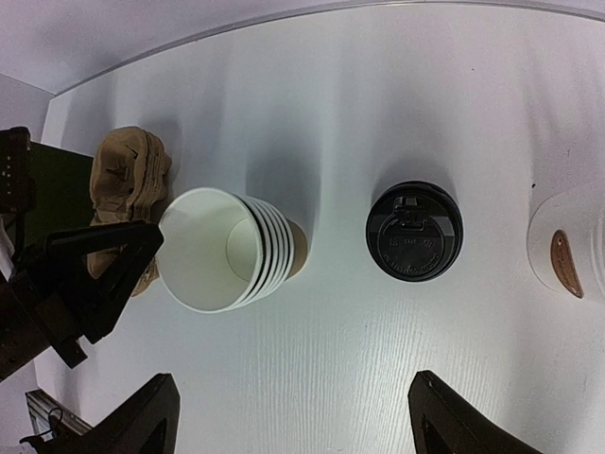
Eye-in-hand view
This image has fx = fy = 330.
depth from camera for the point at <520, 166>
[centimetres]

roughly 28.1 cm

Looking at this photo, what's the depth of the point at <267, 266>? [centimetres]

roughly 22.7 cm

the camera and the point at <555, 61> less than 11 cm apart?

nope

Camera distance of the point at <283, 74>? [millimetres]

roughly 380 mm

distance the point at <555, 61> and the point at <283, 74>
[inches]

roughly 13.5 in

